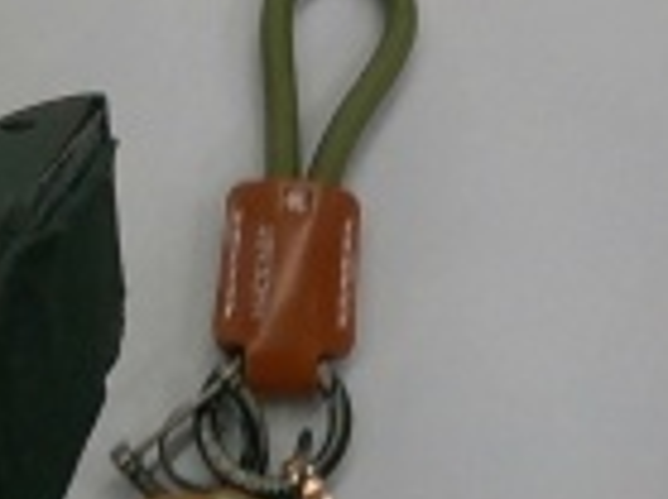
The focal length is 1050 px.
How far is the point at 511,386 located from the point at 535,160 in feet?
0.166

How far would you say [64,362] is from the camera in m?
0.093

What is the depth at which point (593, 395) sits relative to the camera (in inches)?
8.04

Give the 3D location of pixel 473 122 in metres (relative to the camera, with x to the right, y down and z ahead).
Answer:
(0.030, -0.028, 0.223)

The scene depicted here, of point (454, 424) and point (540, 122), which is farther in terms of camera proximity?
point (540, 122)

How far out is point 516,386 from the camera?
202mm

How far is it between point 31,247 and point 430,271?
5.19 inches

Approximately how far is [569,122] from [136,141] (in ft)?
0.306

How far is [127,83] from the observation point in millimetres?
214

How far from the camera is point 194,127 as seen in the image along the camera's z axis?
0.213 meters

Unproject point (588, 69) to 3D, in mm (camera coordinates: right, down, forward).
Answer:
(58, -41, 234)

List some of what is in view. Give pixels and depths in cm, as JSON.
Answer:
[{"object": "green-looped keychain", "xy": [295, 333], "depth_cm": 18.7}]

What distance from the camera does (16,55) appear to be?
212mm

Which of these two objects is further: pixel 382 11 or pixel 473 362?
pixel 382 11

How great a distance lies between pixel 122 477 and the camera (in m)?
0.184

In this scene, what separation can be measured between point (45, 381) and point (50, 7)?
0.148 meters

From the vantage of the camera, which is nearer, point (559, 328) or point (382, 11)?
point (559, 328)

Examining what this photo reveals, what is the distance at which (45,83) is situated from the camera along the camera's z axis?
0.692 ft
